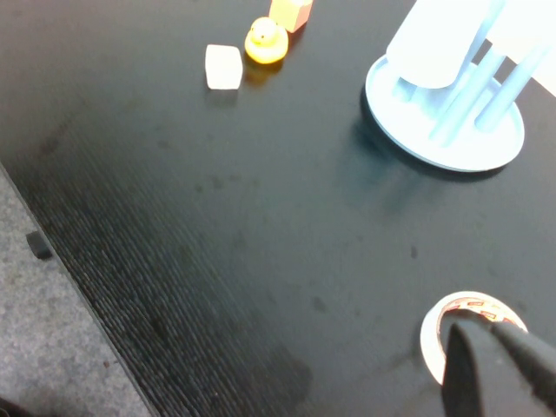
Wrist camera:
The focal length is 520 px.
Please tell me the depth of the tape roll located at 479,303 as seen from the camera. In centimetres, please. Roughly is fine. 47 centimetres
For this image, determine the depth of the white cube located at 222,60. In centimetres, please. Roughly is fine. 57 centimetres
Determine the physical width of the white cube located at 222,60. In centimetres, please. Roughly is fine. 4 centimetres
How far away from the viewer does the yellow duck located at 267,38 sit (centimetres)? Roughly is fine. 60 centimetres
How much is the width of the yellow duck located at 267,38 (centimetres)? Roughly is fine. 5 centimetres
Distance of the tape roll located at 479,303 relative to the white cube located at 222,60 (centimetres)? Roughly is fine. 36 centimetres
